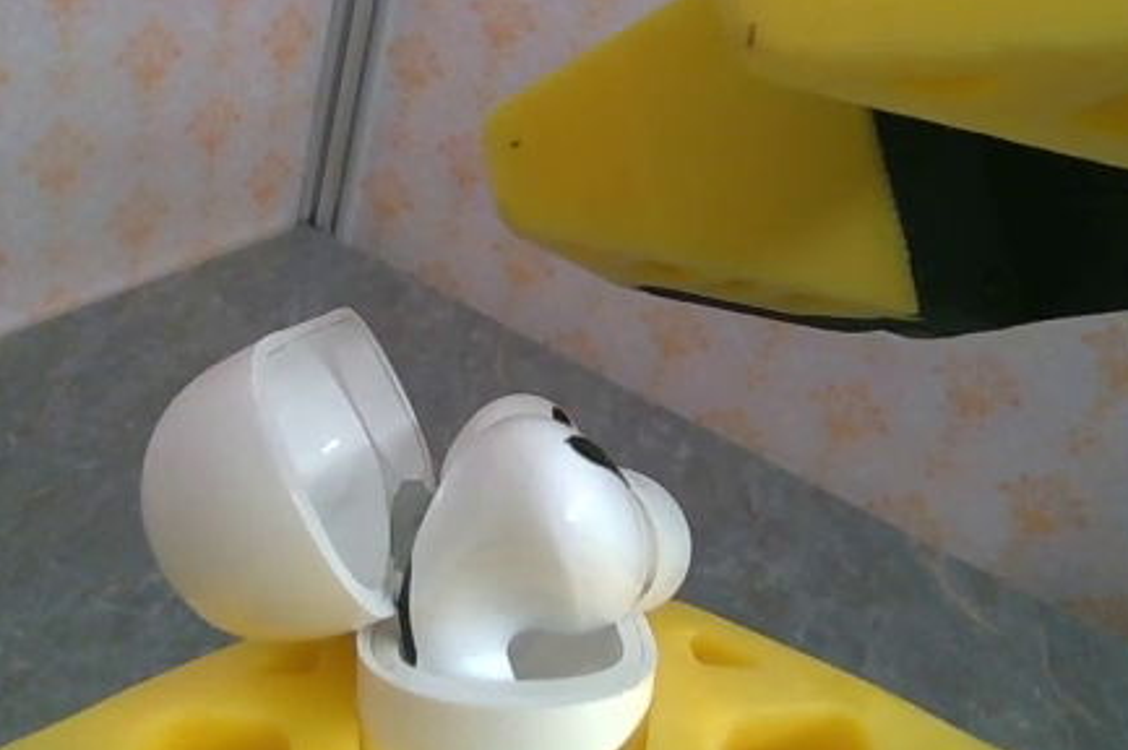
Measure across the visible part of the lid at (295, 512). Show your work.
Actual size ~ 2.2 cm
Opposite edges: (231, 358), (346, 632)
Size in the image = sqrt((346 - 231)**2 + (632 - 358)**2) = 297 px
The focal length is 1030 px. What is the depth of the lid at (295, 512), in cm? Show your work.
Depth = focal length * actual size / size in the image = 1030 * 2.2 / 297 = 7.6 cm
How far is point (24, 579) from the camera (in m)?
0.489
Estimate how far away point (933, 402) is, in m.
0.721
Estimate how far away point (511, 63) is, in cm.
81.4
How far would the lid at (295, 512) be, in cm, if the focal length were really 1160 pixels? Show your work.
Depth = focal length * actual size / size in the image = 1160 * 2.2 / 297 = 8.6 cm
